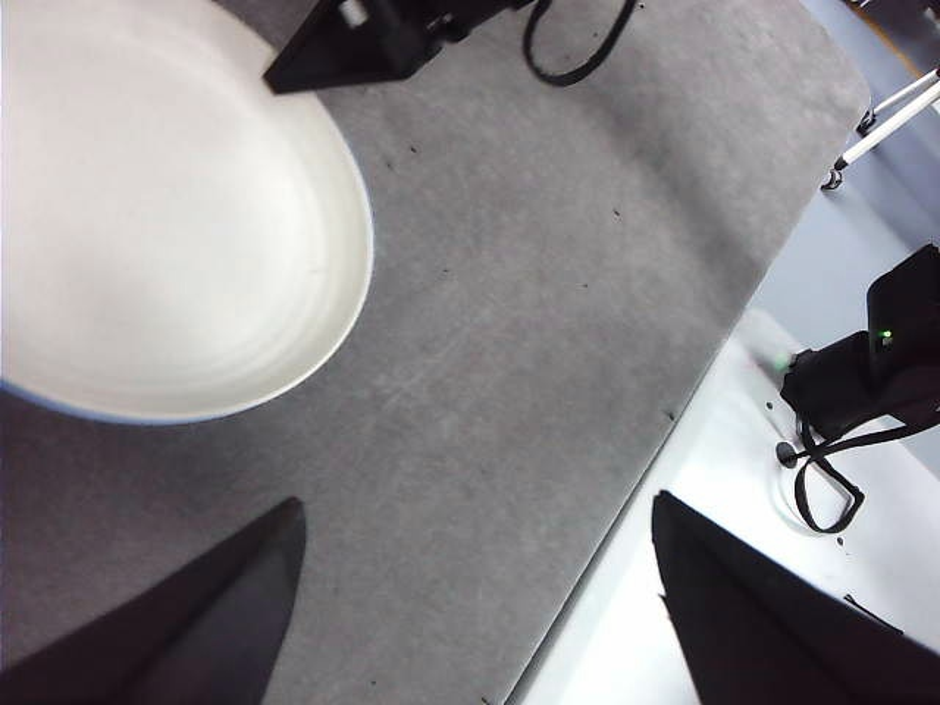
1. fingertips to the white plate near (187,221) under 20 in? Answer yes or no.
yes
